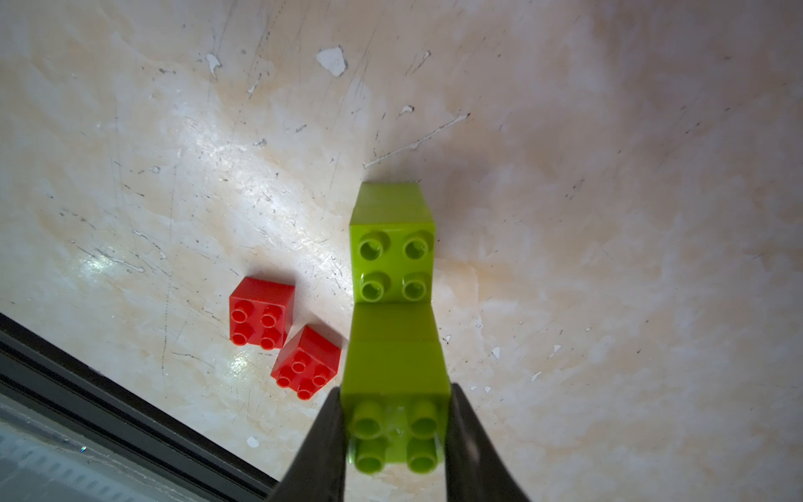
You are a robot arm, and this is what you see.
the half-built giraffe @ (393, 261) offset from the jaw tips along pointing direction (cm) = 2.9
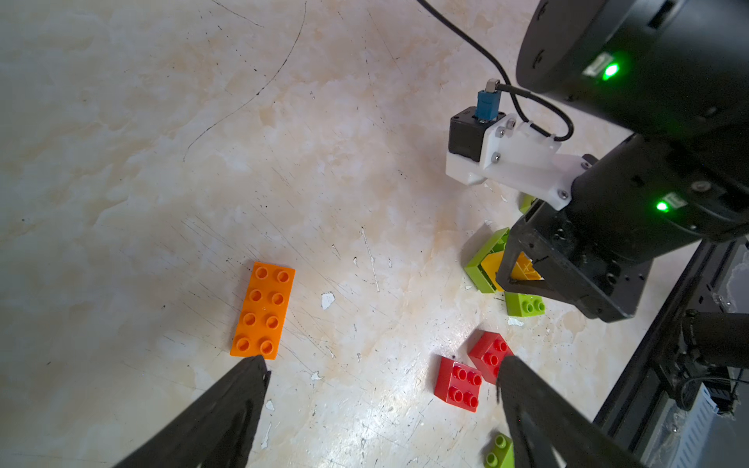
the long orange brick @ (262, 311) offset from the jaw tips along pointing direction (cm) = 8.6
